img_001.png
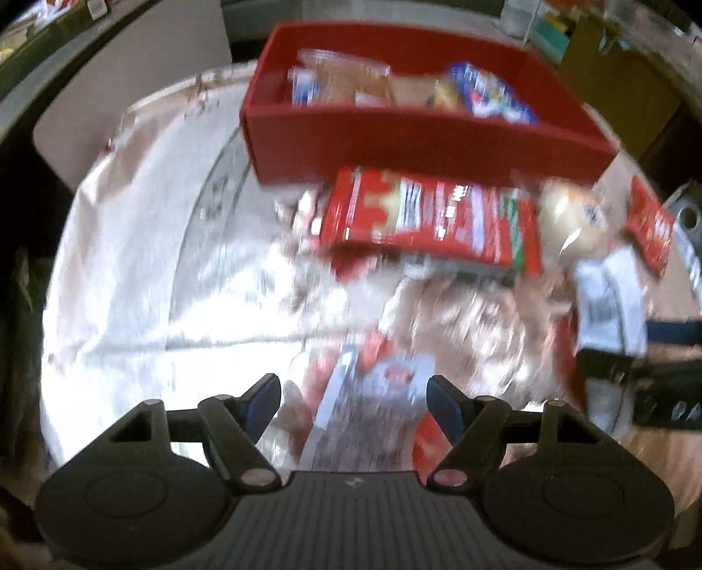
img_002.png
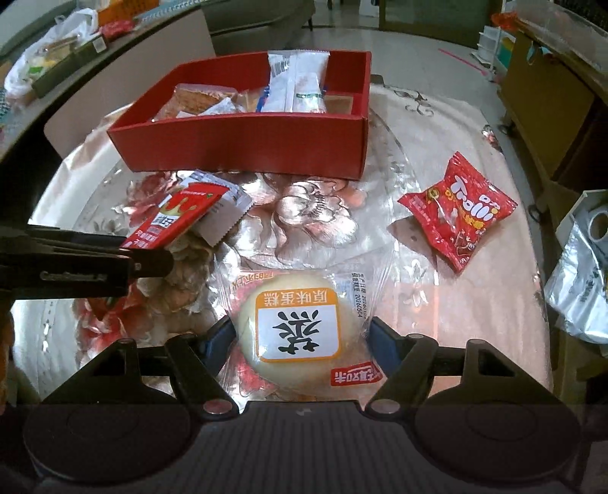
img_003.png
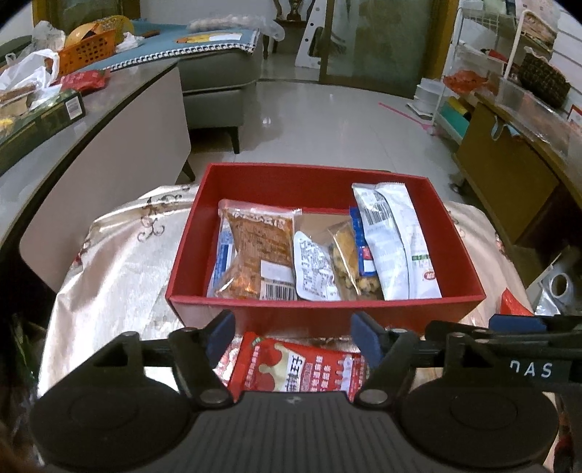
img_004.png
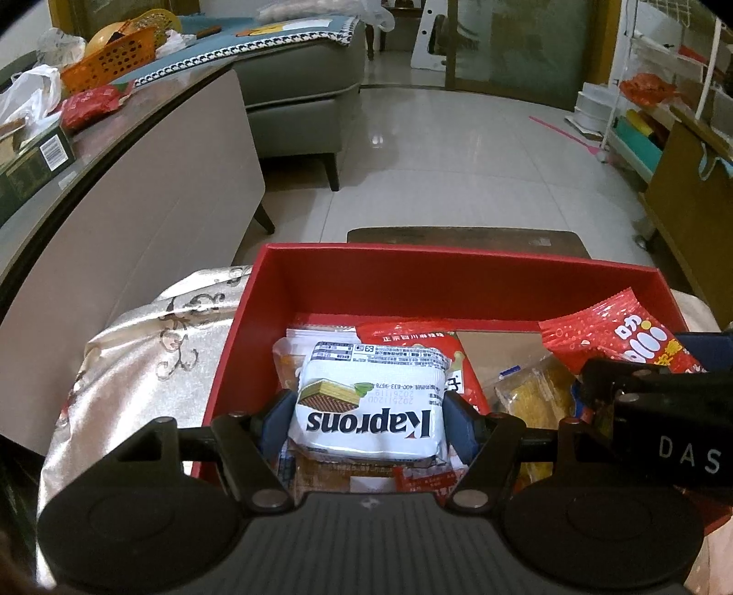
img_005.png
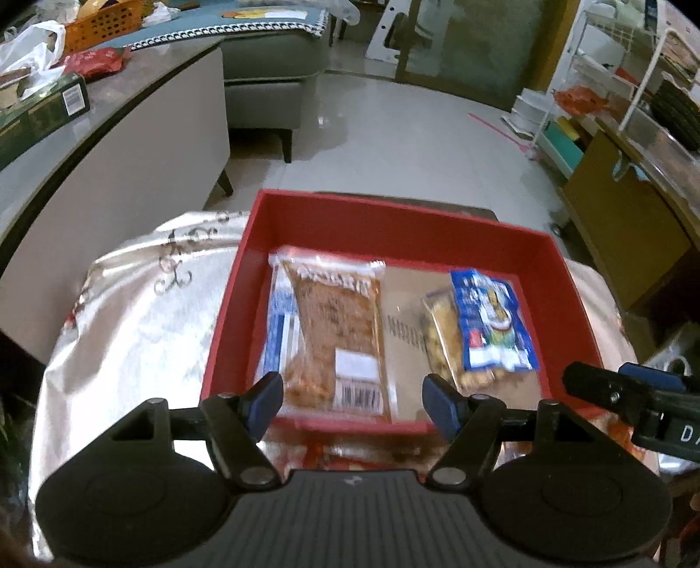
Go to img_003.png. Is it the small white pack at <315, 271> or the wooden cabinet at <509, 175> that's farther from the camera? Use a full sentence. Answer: Of the small white pack at <315, 271> and the wooden cabinet at <509, 175>, the one farther from the camera is the wooden cabinet.
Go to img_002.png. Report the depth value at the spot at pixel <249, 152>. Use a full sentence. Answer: The camera depth at the spot at pixel <249, 152> is 248 mm.
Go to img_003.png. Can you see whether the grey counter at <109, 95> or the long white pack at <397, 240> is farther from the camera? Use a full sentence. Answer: Comparing how far the grey counter at <109, 95> and the long white pack at <397, 240> are from the camera, the farther is the grey counter.
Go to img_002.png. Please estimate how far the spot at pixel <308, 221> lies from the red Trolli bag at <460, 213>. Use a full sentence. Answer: The spot at pixel <308, 221> and the red Trolli bag at <460, 213> are 128 mm apart.
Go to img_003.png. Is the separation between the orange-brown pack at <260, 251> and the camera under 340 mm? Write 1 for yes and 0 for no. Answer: 1
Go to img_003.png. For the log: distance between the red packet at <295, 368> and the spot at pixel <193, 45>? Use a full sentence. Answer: Taking depth into account, the red packet at <295, 368> and the spot at pixel <193, 45> are 811 mm apart.
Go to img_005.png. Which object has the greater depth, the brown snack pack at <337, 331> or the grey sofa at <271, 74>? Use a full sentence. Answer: Of the brown snack pack at <337, 331> and the grey sofa at <271, 74>, the one farther from the camera is the grey sofa.
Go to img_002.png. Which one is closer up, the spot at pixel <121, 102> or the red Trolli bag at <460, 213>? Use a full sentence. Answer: Measured from the camera, the closer of the spot at pixel <121, 102> and the red Trolli bag at <460, 213> is the red Trolli bag at <460, 213>.
